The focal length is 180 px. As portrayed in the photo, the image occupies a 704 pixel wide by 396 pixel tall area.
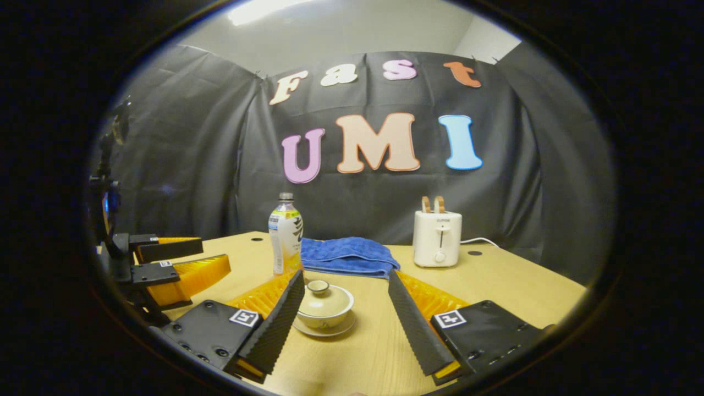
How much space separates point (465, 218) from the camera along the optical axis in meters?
0.625

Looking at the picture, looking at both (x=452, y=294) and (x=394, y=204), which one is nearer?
(x=452, y=294)

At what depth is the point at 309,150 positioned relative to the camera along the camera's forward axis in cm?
89.7

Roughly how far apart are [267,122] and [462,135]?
1179mm

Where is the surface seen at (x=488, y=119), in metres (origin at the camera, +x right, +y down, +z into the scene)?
(0.643, -0.450, 0.562)

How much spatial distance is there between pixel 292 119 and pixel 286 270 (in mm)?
1024

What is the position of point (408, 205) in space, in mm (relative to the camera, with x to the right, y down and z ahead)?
(250, 16, 759)

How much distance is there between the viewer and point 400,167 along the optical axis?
764mm

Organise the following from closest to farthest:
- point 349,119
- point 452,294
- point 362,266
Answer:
point 452,294 → point 362,266 → point 349,119

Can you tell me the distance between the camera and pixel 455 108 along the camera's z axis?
648 mm

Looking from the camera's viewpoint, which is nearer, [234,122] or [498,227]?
[498,227]

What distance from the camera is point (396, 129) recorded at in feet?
2.510

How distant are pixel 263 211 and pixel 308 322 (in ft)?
3.046

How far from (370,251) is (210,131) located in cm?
120.6

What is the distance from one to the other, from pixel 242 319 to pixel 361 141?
2.853ft

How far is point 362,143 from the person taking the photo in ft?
2.679

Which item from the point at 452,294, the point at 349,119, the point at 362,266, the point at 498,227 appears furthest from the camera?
the point at 349,119

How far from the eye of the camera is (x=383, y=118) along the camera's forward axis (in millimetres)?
786

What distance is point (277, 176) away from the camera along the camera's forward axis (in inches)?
37.40

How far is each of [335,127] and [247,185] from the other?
673 millimetres

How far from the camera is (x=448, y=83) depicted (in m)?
0.656

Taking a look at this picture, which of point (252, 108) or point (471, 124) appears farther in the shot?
point (252, 108)

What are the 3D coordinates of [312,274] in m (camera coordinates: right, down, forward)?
(-0.103, 0.205, 0.402)
